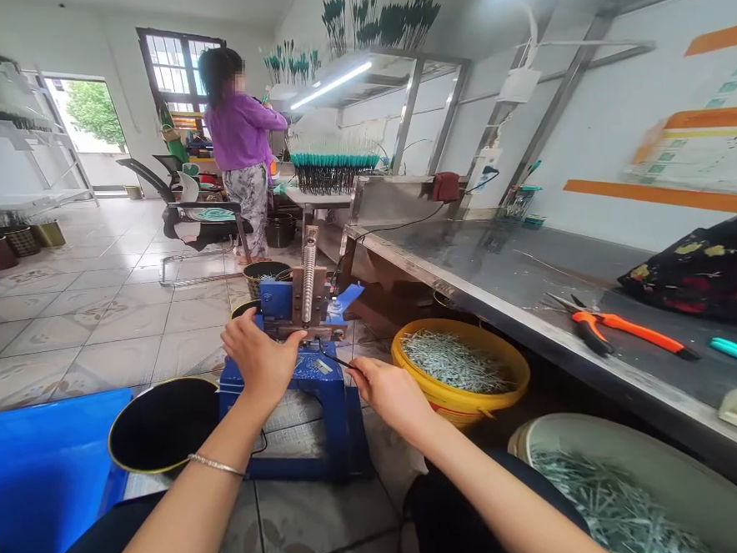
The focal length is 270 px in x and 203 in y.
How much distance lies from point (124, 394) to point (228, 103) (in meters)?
1.720

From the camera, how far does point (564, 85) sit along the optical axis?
3.041 feet

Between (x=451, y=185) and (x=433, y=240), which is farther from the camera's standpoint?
(x=433, y=240)

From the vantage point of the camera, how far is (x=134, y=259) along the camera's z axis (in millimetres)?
1792

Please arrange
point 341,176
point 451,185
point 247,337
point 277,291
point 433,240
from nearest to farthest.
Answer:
point 247,337, point 277,291, point 451,185, point 433,240, point 341,176

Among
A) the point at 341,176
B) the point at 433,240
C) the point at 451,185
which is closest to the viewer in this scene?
the point at 451,185

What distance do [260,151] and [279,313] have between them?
1.546 metres

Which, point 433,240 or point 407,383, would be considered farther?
point 433,240

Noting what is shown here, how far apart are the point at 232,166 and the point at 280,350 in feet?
5.242

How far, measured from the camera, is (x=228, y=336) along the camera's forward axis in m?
0.323

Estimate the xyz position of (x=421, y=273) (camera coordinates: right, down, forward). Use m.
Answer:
(0.106, -0.009, 0.619)

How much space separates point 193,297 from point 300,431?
103.9 cm

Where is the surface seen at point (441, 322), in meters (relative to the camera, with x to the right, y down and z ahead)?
(0.206, 0.182, 0.891)

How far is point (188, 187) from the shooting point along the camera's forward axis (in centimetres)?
127.5

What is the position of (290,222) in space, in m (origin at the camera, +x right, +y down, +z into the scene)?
(-0.649, -0.601, 2.118)

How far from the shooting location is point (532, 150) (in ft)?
3.454

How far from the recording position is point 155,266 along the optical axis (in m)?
1.644

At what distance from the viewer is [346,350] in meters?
1.206

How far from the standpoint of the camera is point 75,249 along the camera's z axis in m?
1.816

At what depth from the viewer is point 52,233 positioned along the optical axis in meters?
1.769

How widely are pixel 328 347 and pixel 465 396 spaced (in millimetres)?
365

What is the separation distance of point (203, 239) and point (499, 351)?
1543mm

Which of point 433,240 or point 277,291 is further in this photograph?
point 433,240
